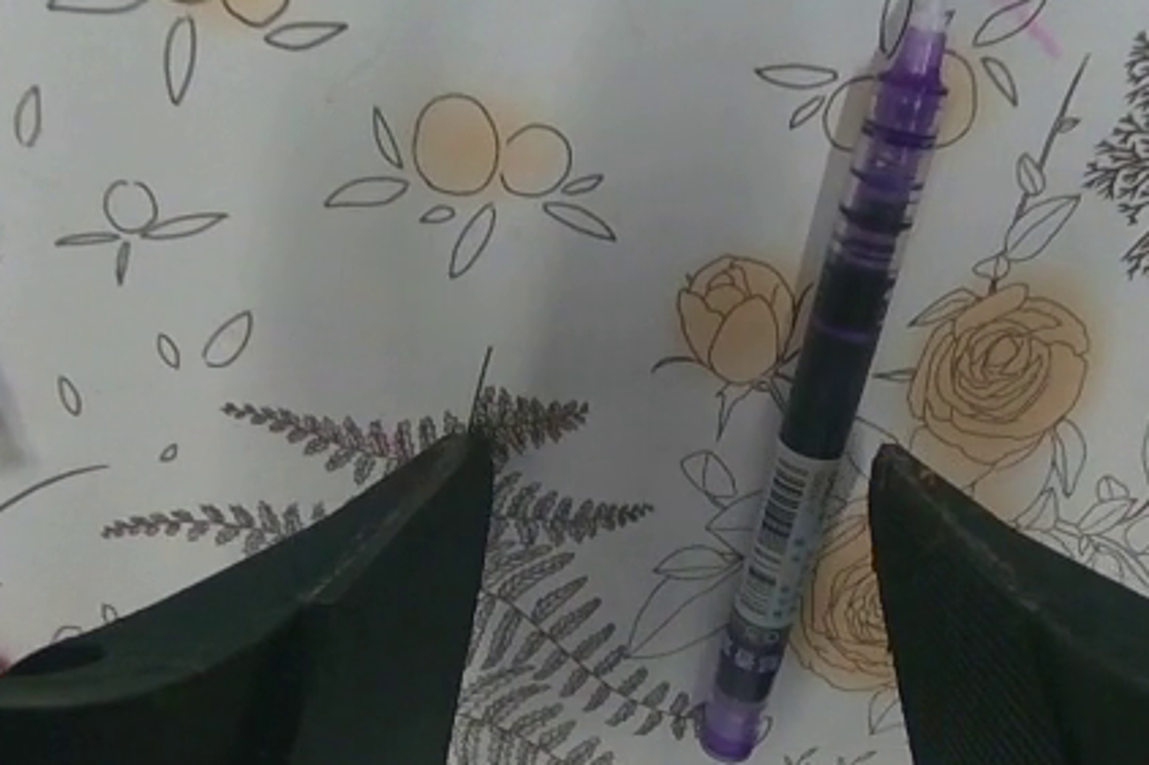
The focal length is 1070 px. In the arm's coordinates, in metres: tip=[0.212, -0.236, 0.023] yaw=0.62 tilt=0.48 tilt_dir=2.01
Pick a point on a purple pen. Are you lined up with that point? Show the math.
Purple pen: pixel (837, 385)
Going straight down, the gripper lands at: (668, 443)
Gap right in the image ~ 0.022 m
Gap up in the image ~ 0.012 m
Image right, in the arm's axes = (cos(yaw), sin(yaw)) = (cos(0.62), sin(0.62)) = (0.814, 0.581)
Image up, in the arm's axes = (-sin(yaw), cos(yaw)) = (-0.581, 0.814)
Move = gap right * image right + gap up * image up = 0.022 * (0.814, 0.581) + 0.012 * (-0.581, 0.814) = (0.011, 0.023) m
Goal = tip + move = (0.212, -0.236) + (0.011, 0.023) = (0.223, -0.213) m
Length of the move = sqrt(0.011**2 + 0.023**2) = 0.025 m
Lined up (within 0.02 m)? 0.025 >= 0.02, so no
